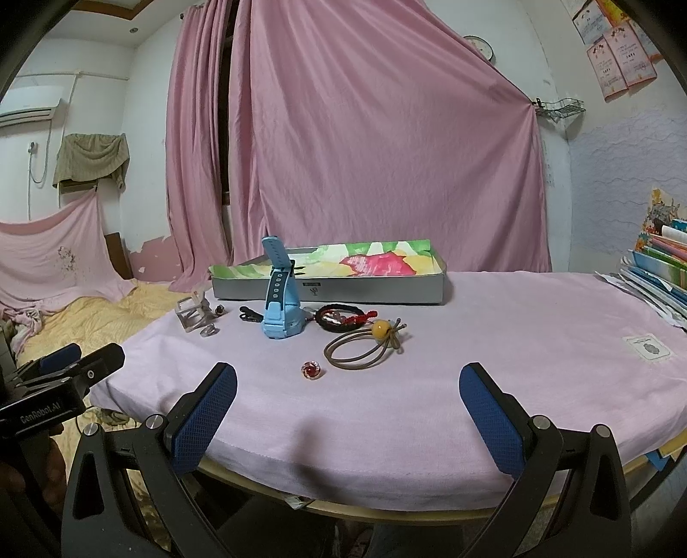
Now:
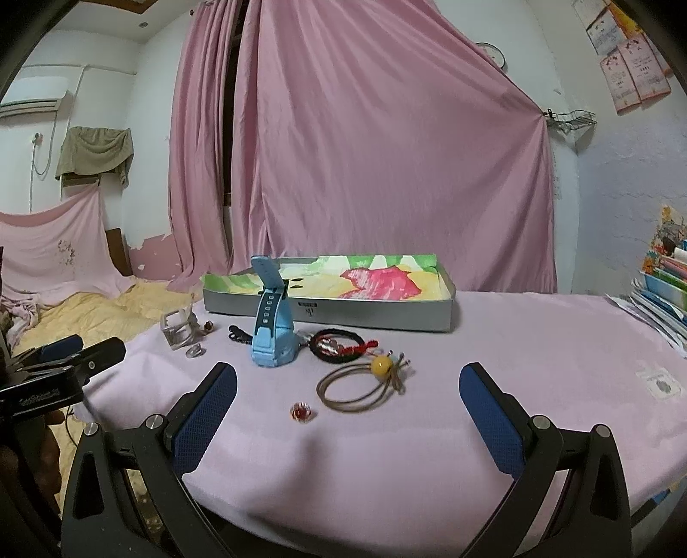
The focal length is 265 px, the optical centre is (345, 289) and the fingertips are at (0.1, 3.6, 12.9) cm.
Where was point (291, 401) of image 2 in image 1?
[302, 361]
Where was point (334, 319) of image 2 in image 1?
[336, 297]
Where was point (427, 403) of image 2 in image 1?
[423, 360]
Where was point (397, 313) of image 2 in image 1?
[393, 287]
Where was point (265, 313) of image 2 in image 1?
[275, 289]
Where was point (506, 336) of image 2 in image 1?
[496, 308]
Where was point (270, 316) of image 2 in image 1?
[279, 292]
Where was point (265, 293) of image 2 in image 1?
[274, 272]
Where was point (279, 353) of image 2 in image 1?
[288, 324]
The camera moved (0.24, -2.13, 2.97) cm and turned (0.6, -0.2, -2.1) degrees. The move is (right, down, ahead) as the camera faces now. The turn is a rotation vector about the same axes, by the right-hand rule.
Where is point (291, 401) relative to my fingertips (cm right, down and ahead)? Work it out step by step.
Same point in image 1: (302, 361)
Lens distortion: too large to triangulate
Estimated depth ≈ 18.3 cm
Right of the camera ≈ -4.1 cm
Down from the camera ≈ 8.4 cm
Offset = (right, down, depth) − fingertips = (-4.1, 8.4, 18.3) − (0.1, 3.6, 12.9) = (-4.2, 4.8, 5.4) cm
If I closed now, would that point be between the fingertips? no
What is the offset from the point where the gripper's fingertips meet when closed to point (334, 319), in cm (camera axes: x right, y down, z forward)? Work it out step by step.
Same point in image 1: (336, 297)
Lens distortion: small
With the camera's turn undone = (336, 297) rotated by (-0.6, 0.2, 2.1) degrees = (337, 299)
Disparity in y = 299 − 319 = -20 px
Pixels from centre = 299 − 289 = 10 px
Depth = (focal length × move down − pixels from centre × move ahead) / disparity = (265 × (-2.13) − 10 × 2.97) / (-20) = (-564.45 − 29.7) / (-20) = -594.15 / (-20) = 29.7 cm
Right of the camera = (x − centre x) × depth / focal length = (334 − 345) × 29.7 / 265 = -1.2 cm
Down from the camera = (y − centre y) × depth / focal length = (319 − 289) × 29.7 / 265 = 3.4 cm
Offset = (right, down, depth) − fingertips = (-1.2, 3.4, 29.7) − (0.1, 3.6, 12.9) = (-1.3, -0.2, 16.8) cm
If I closed now, would that point be between the fingertips? no
